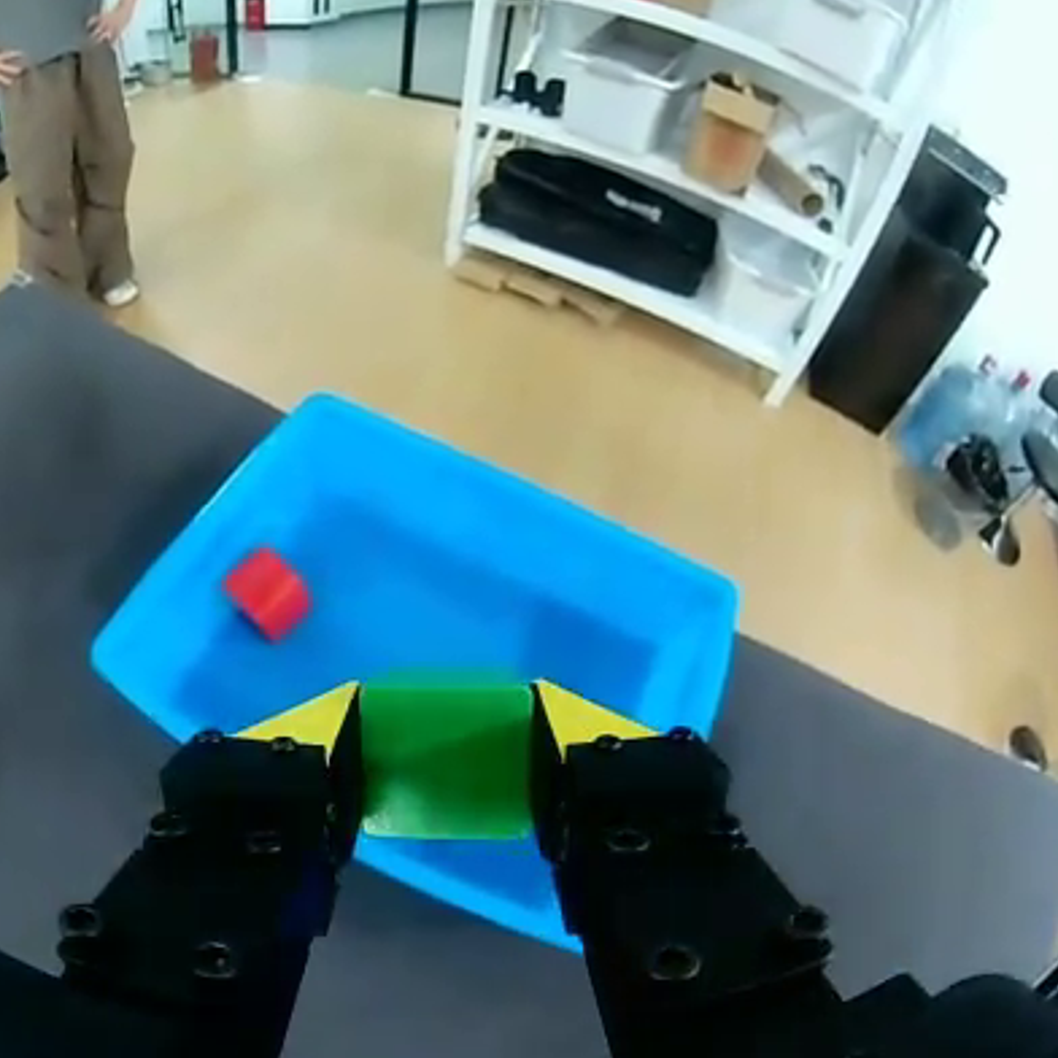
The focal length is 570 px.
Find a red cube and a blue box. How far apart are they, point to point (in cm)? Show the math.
Red cube: pixel (271, 595), depth: about 25.0 cm
Blue box: pixel (524, 589), depth: about 29.8 cm
Gap across the image: about 12.1 cm
Depth gap = 29.8 - 25.0 = 4.8 cm
Straight-line distance = sqrt(gap across the image^2 + depth gap^2) = sqrt(12.1^2 + 4.8^2) = 13.0 cm
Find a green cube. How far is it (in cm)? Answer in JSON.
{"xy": [443, 757], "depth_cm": 10.3}
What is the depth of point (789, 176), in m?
1.17
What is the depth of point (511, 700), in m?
0.11
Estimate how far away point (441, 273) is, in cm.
169.0
